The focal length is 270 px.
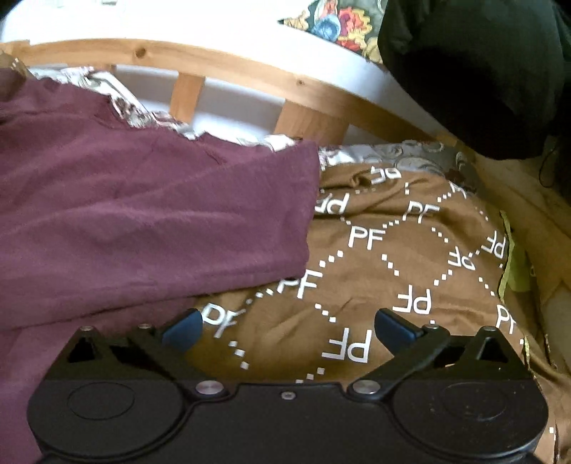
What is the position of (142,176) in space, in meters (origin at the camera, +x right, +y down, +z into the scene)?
(-0.133, -0.063, 0.207)

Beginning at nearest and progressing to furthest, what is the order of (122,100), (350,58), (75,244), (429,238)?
(75,244) < (429,238) < (122,100) < (350,58)

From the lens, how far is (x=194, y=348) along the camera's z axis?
14.8 centimetres

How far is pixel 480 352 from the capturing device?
0.064m

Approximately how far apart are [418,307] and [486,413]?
0.170 m

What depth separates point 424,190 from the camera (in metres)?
0.230

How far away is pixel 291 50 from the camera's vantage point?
1.235 feet

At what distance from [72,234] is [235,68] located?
1.088ft

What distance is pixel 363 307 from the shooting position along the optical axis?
0.641ft

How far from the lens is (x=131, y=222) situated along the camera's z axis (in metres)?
0.173

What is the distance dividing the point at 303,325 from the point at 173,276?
9.6 centimetres

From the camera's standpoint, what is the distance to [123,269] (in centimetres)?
16.1

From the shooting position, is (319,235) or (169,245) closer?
(169,245)

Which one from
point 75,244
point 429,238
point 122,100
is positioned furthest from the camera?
point 122,100

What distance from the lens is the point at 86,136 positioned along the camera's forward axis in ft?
0.709

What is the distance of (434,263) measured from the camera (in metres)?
0.214

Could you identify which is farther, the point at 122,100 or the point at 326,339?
the point at 122,100

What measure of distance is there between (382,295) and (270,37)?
447 millimetres

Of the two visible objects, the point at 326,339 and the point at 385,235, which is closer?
the point at 326,339

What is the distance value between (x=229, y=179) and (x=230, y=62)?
0.258 meters

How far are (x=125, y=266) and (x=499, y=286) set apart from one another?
13.36 inches

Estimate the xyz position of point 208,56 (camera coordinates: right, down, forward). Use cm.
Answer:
(-12.6, -29.2, 32.0)

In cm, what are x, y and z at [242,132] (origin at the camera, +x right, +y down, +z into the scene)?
(-8.5, -20.4, 44.2)
